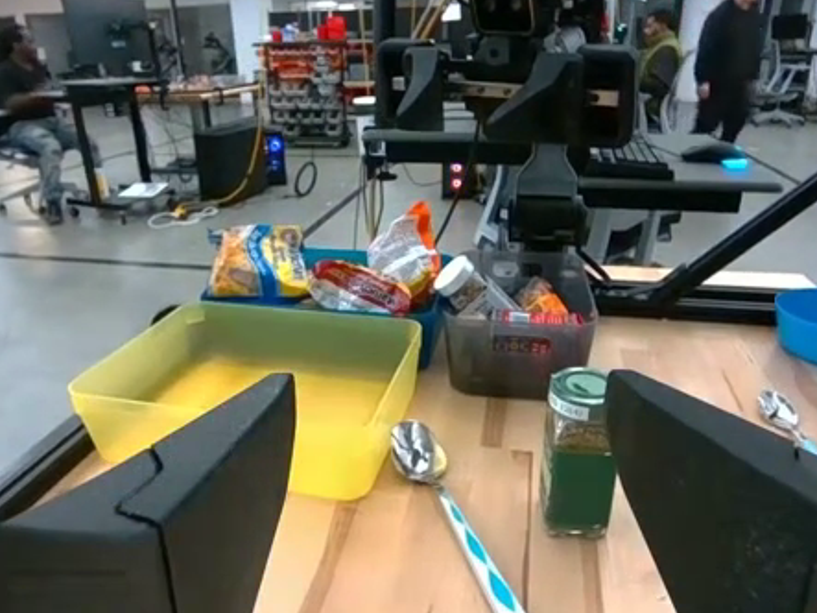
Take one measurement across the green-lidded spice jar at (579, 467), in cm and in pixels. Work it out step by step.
Actual size ≈ 11.2 cm
Edge pixels: (579, 368), (579, 534)
Size in the image = 534 - 368 = 166 px
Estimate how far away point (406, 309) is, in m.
0.587
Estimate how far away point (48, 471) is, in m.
0.457
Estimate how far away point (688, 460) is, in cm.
8.0
